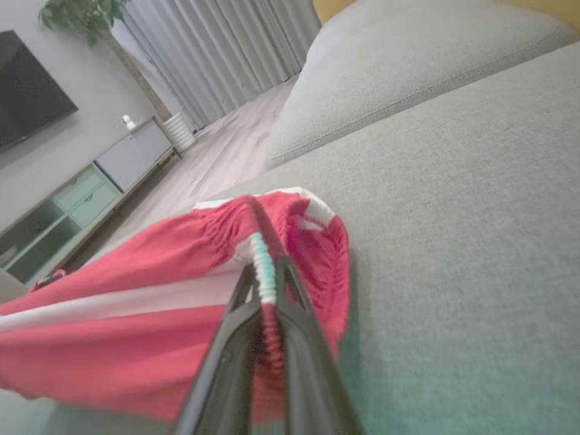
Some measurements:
- Report the depth value at pixel (183, 189).
(1) 120 centimetres
(2) 214 centimetres
- (2) 214 centimetres
- camera to pixel (70, 33) distance pls
(1) 267 centimetres
(2) 499 centimetres
(3) 143 centimetres
- (1) 267 centimetres
- Which is more close to camera, pixel (519, 307) or pixel (31, 348)?
(1) pixel (519, 307)
(2) pixel (31, 348)
- (1) pixel (519, 307)
